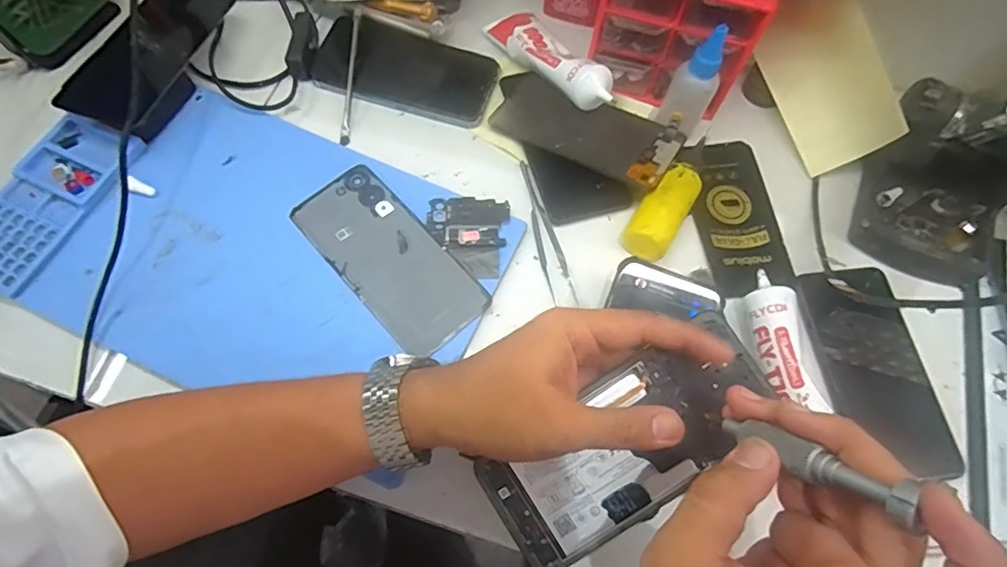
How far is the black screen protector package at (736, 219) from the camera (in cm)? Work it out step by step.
Edges: (707, 144), (754, 288)
Physical size across the view ~ 12.5 cm
Size in pixels = sqrt((754 - 707)**2 + (288 - 144)**2) = 151 px
Focal length ~ 550 px
Depth = focal length * physical size / size in pixels = 550 * 12.5 / 151 = 45.5 cm
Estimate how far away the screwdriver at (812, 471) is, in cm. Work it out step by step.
Edges: (725, 418), (918, 511)
Physical size across the view ~ 8.8 cm
Size in pixels = sqrt((918 - 725)**2 + (511 - 418)**2) = 214 px
Depth = focal length * physical size / size in pixels = 550 * 8.8 / 214 = 22.6 cm
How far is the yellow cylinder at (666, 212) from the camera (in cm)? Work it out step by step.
Edges: (689, 165), (636, 256)
Physical size across the view ~ 8.3 cm
Size in pixels = sqrt((689 - 636)**2 + (256 - 165)**2) = 105 px
Depth = focal length * physical size / size in pixels = 550 * 8.3 / 105 = 43.5 cm
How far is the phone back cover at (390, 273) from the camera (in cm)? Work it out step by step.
Edges: (327, 184), (458, 334)
Physical size across the view ~ 15.2 cm
Size in pixels = sqrt((458 - 327)**2 + (334 - 184)**2) = 199 px
Depth = focal length * physical size / size in pixels = 550 * 15.2 / 199 = 42.0 cm
